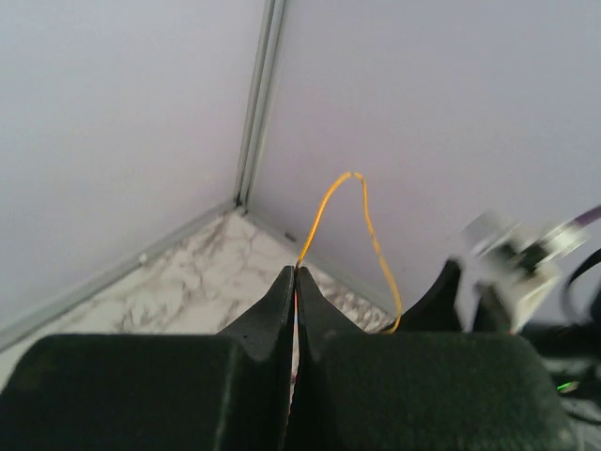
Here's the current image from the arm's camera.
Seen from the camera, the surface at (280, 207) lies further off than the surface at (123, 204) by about 0.261 m.
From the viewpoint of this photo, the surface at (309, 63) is 0.663 m away.
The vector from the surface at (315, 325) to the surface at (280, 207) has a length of 0.790 m.
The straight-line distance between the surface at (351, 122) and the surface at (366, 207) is 0.166 m.
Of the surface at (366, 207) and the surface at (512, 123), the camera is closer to the surface at (512, 123).
